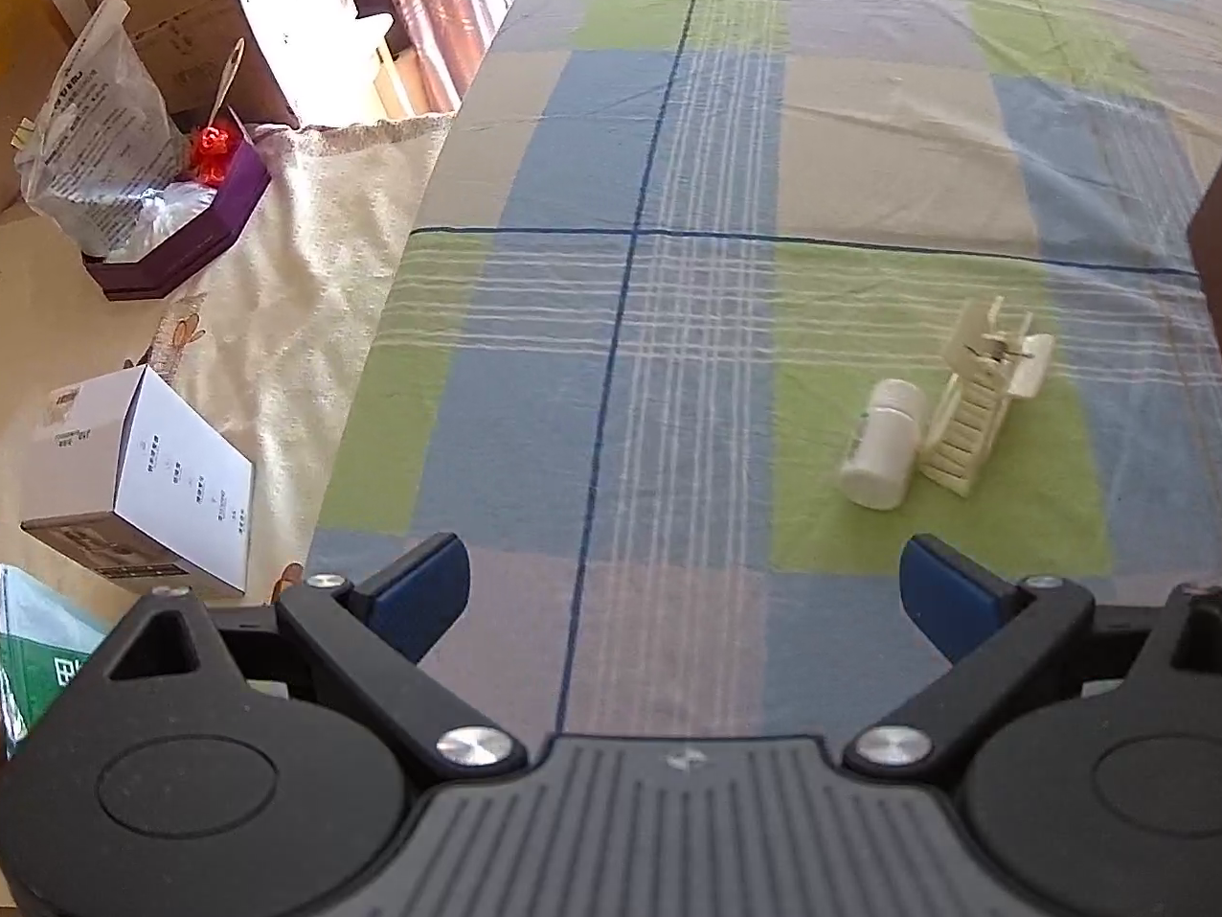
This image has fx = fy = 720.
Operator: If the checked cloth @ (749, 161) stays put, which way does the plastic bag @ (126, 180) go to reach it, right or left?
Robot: right
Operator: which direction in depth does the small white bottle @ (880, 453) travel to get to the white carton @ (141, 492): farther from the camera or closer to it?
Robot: farther
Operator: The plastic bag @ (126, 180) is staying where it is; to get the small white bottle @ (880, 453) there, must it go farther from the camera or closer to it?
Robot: farther
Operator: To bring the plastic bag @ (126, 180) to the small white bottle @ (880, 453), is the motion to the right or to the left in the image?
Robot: right
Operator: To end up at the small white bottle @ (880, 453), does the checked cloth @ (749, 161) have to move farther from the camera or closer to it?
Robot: closer
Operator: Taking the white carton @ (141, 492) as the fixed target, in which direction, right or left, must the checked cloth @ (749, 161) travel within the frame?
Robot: left
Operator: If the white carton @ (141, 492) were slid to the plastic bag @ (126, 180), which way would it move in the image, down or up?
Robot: up
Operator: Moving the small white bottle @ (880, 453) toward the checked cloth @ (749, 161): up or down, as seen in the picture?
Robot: up
